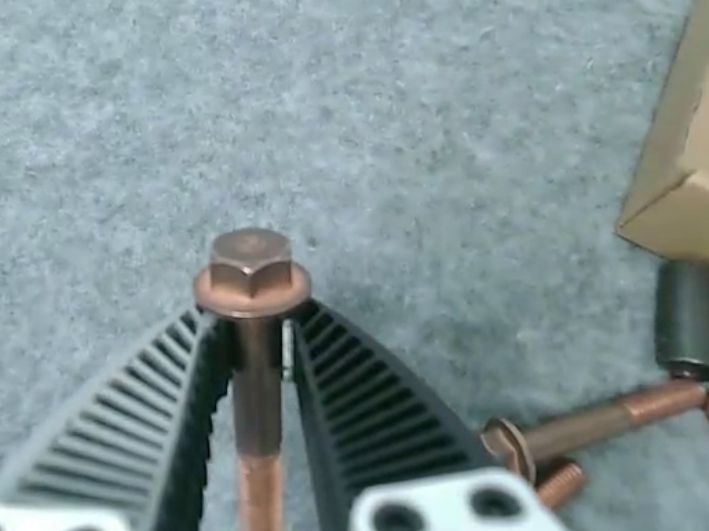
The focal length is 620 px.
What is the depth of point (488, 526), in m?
0.073
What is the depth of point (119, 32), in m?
0.239
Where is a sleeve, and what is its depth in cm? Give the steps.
Pixel: (691, 318)
Edge pixels: (690, 260), (690, 377)
Apparent span = 377 - 260 = 117 px
Actual span ~ 3.7 cm
Depth = focal length * actual span / apparent span = 620 * 3.7 / 117 = 19.6 cm
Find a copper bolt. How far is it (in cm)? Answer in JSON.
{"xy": [258, 398], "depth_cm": 12.6}
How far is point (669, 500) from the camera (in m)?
0.168
